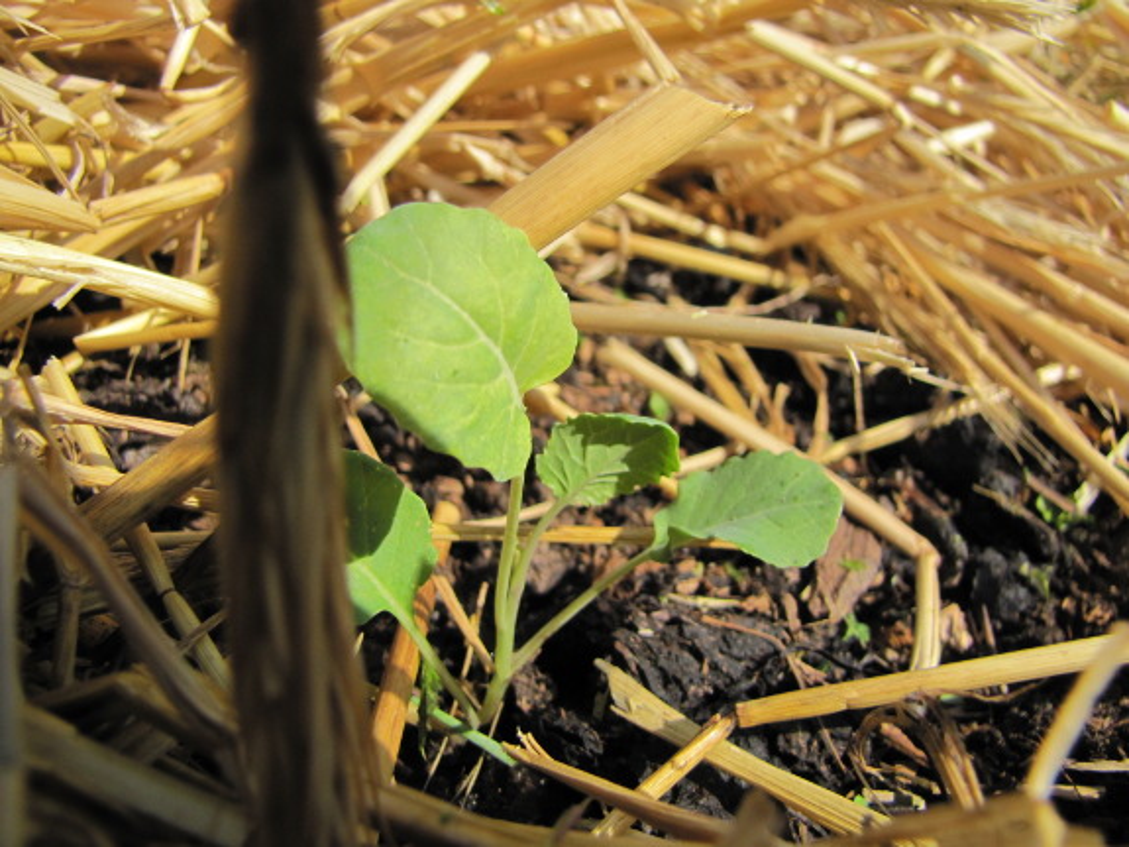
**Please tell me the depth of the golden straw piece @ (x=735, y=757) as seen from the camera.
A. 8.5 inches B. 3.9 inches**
A

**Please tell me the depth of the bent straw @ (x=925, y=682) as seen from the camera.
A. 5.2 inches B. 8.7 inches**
B

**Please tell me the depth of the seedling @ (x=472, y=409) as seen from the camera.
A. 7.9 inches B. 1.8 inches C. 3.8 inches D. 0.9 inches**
A

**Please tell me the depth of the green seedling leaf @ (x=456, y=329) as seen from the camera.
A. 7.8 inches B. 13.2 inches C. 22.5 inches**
A

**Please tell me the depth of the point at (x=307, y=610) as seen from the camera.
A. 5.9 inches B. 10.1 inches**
A

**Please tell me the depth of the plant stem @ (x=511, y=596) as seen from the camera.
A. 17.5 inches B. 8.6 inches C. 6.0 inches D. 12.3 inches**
B

